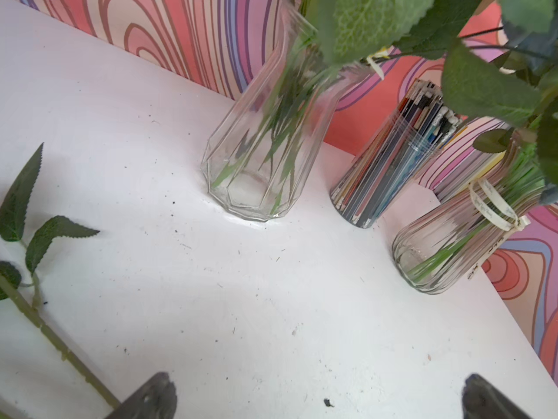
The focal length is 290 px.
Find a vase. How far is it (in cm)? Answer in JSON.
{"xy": [263, 146], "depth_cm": 27.6}
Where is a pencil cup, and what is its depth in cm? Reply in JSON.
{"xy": [402, 146], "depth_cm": 36.3}
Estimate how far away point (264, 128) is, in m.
0.269
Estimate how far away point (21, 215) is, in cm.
18.5
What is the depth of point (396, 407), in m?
0.278
